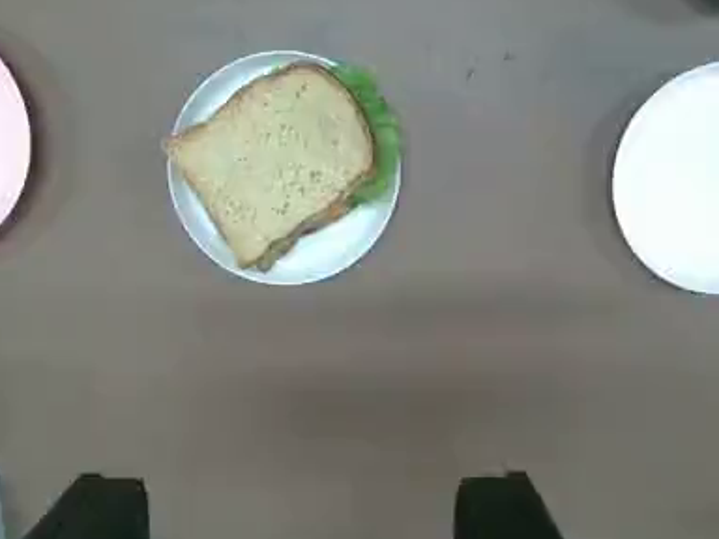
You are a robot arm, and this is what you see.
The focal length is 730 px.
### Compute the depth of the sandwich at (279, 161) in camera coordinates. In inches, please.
20.7

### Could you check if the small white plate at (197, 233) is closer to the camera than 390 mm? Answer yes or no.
no

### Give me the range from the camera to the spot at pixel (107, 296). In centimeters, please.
61.1

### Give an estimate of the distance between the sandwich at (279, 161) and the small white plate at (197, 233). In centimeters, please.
10.5

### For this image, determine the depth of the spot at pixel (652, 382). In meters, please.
0.617

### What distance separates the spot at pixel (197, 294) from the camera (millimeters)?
609

